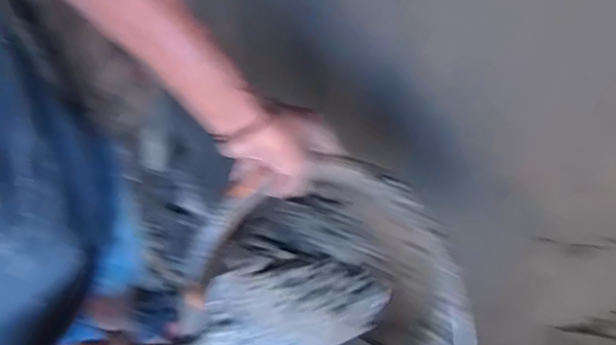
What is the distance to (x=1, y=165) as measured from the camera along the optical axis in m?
0.337

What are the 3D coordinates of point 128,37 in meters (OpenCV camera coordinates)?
(-0.140, -0.105, 0.447)

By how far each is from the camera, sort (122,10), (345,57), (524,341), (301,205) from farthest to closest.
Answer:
(345,57) → (524,341) → (301,205) → (122,10)

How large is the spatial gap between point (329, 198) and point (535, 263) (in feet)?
0.745

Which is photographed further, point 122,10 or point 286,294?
point 286,294

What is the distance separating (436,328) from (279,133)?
247 millimetres

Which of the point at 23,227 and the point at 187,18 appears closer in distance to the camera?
the point at 23,227

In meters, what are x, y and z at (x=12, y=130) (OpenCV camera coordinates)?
(-0.184, -0.026, 0.350)

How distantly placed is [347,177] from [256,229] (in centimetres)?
15.8

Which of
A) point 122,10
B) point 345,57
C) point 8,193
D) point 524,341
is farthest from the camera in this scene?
point 345,57

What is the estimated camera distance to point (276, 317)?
49.3cm

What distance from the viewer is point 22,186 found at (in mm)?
371

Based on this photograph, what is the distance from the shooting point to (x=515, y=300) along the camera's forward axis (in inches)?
29.06

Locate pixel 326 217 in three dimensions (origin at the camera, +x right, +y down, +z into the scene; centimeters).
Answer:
(1.9, 5.1, 68.4)

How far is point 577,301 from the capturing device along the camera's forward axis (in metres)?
0.645

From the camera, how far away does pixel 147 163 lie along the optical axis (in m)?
1.318

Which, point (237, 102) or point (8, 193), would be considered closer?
point (8, 193)

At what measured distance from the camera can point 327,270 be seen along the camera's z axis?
497mm

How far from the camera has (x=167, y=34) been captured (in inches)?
17.45

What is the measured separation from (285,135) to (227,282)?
0.134 meters

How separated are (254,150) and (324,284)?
122 millimetres

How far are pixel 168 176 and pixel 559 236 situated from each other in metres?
0.893

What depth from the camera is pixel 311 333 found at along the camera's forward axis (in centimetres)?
49.5
